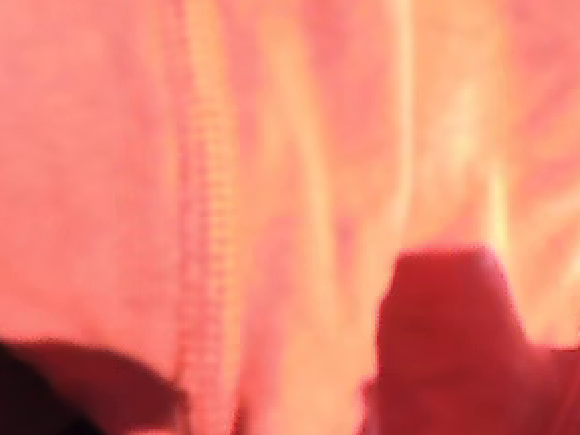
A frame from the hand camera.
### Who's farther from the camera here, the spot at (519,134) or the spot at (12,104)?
the spot at (519,134)

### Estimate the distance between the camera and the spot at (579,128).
13.5 centimeters

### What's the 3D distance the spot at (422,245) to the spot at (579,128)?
3.1 centimeters

